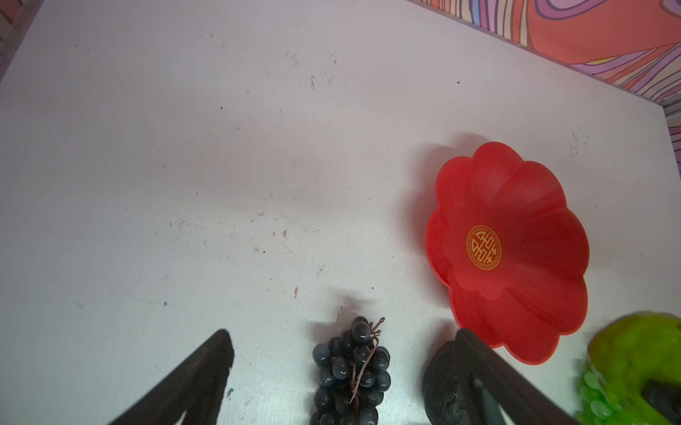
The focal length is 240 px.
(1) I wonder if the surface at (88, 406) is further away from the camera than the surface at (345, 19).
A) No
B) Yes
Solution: A) No
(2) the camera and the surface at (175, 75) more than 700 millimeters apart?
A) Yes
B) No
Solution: B) No
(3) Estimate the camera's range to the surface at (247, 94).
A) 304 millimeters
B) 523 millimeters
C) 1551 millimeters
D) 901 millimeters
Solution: A) 304 millimeters
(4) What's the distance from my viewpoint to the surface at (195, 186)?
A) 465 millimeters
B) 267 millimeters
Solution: B) 267 millimeters
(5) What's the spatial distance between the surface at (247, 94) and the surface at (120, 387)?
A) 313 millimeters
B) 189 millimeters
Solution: A) 313 millimeters
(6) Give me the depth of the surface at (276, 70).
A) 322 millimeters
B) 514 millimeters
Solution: A) 322 millimeters
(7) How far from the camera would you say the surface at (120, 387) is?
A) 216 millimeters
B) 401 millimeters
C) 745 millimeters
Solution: A) 216 millimeters
